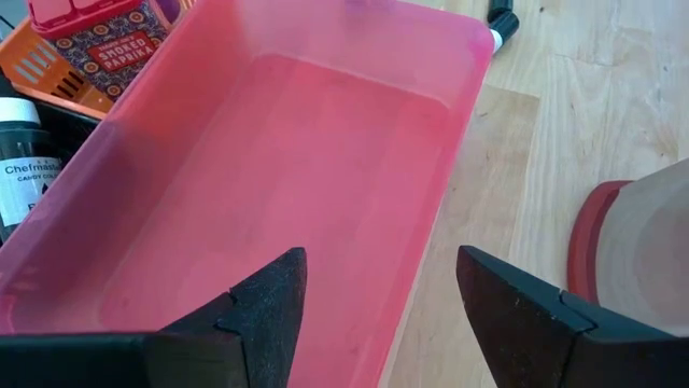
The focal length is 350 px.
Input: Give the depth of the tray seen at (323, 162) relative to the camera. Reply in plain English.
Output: As far as I can tell, the tray seen at (323, 162) is 25 centimetres from the camera.
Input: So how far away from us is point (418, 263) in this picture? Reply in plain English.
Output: The photo places point (418, 263) at a depth of 21 centimetres.
